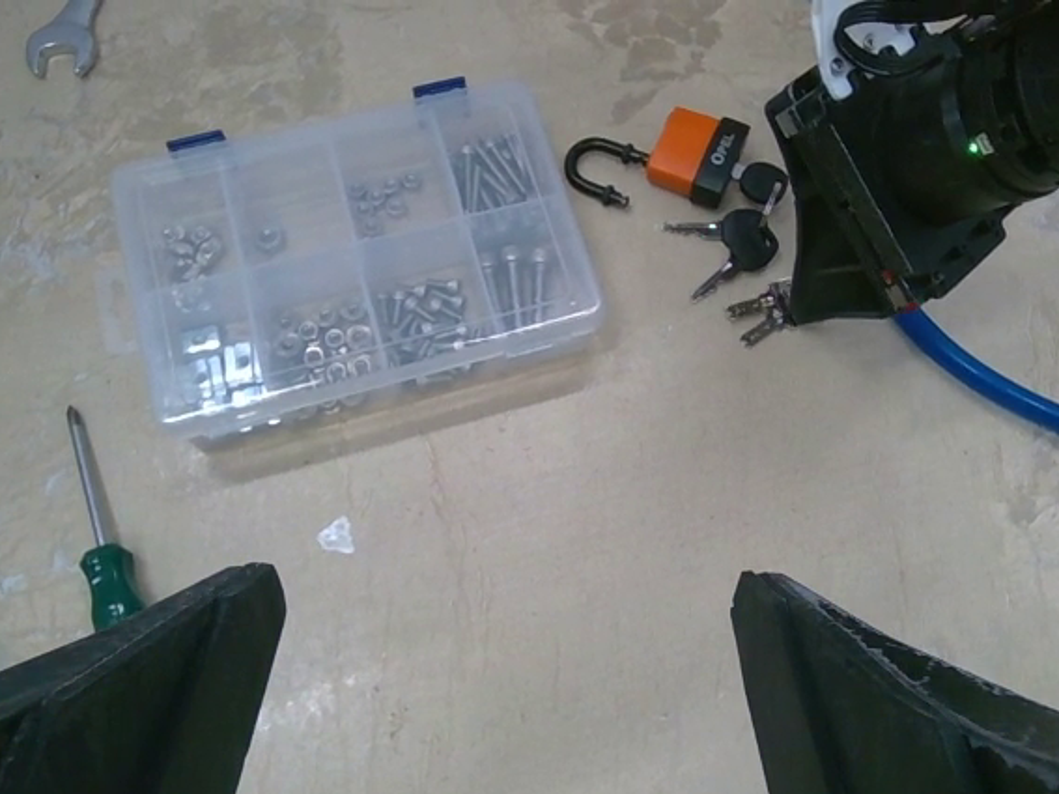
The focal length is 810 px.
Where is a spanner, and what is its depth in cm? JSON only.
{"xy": [77, 42], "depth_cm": 42.7}
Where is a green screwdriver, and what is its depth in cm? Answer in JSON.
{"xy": [109, 561], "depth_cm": 34.0}
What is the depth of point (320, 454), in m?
0.376
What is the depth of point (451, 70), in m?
0.440
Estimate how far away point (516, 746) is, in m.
0.346
